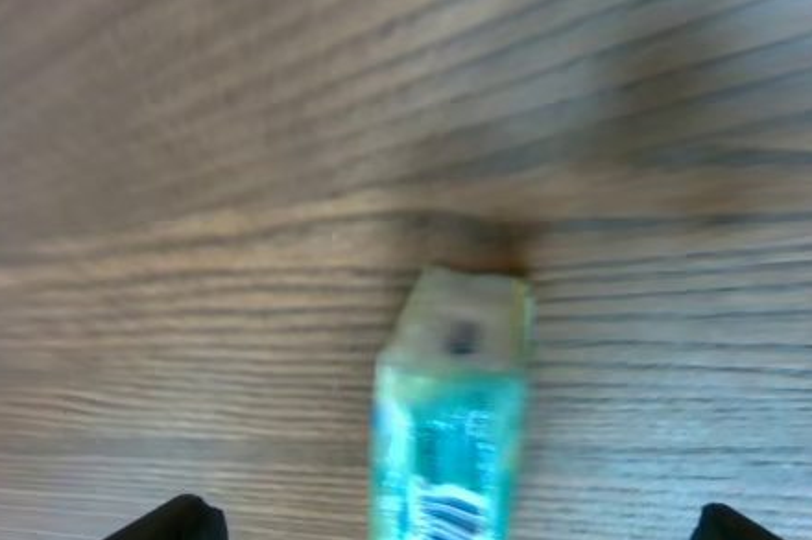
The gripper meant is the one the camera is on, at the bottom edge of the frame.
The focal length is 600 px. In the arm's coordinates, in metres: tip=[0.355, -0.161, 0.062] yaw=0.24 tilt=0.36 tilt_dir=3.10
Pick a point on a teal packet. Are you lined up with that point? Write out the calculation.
Teal packet: pixel (453, 362)
Spot straight below the gripper: (486, 456)
Offset right in the picture ≈ -0.008 m
Offset up in the picture ≈ 0.017 m
Picture right, in the arm's axes = (cos(yaw), sin(yaw)) = (cos(0.24), sin(0.24)) = (0.971, 0.238)
Picture up, in the arm's axes = (-sin(yaw), cos(yaw)) = (-0.238, 0.971)
Move = offset right · picture right + offset up · picture up = -0.008 · (0.971, 0.238) + 0.017 · (-0.238, 0.971) = (-0.012, 0.015) m
Goal = tip + move = (0.355, -0.161) + (-0.012, 0.015) = (0.343, -0.146) m
Length of the move = √((-0.012)² + 0.015²) = 0.019 m
Lined up (within 0.02 m)? 0.019 < 0.02, so yes
